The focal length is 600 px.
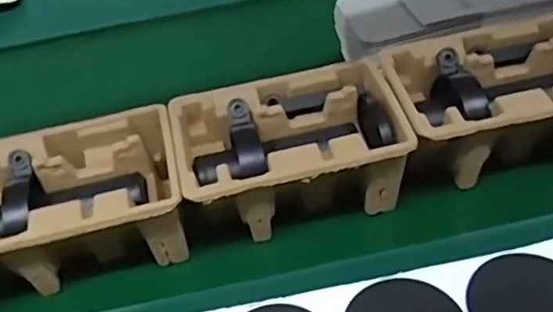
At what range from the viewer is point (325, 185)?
0.62m

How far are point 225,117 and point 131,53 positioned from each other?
1.649 ft

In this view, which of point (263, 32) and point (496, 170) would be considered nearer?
point (496, 170)

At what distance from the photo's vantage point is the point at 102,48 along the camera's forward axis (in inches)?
41.95

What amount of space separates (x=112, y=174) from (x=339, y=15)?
0.35 metres

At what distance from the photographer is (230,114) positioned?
63.2 cm

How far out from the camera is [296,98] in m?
0.65

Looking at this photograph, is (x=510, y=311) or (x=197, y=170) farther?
(x=197, y=170)

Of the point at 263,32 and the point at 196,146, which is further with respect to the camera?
the point at 263,32

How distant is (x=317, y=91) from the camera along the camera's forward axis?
65.3 centimetres

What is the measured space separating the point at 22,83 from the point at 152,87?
0.734 ft

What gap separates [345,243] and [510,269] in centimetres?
20.7

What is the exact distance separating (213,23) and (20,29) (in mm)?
322

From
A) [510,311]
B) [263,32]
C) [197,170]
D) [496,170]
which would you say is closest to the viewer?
[510,311]

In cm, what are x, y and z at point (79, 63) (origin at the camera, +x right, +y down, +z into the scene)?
(-34.8, -16.2, 107.0)

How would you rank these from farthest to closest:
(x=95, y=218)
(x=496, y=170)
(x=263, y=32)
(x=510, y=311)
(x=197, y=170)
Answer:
(x=263, y=32), (x=496, y=170), (x=197, y=170), (x=95, y=218), (x=510, y=311)

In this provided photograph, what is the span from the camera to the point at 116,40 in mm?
1064

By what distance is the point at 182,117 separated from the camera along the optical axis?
62.6 centimetres

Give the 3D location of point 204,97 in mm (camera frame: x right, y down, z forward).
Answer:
(-76, -61, 640)

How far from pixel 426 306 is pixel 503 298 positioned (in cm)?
5.7

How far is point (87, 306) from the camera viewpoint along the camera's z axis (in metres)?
0.63

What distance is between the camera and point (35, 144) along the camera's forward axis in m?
0.61

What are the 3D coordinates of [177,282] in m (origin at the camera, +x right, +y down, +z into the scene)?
(-0.108, 0.137, 0.641)
